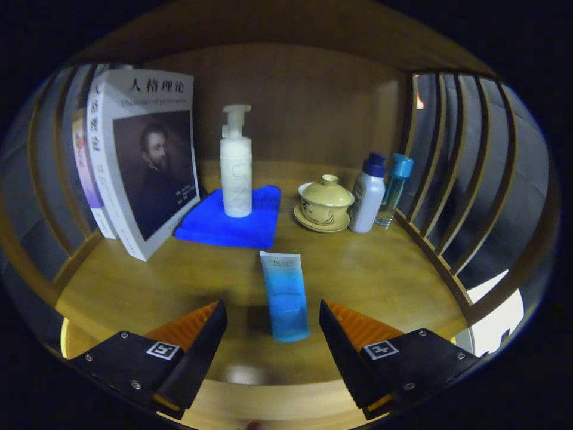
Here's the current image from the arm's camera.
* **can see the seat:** False
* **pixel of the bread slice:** Can't see any bread slice
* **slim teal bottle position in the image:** (393, 190)
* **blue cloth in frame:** True
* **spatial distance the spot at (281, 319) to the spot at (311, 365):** 59 millimetres
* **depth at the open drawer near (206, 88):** Not in the image
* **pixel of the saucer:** (321, 229)
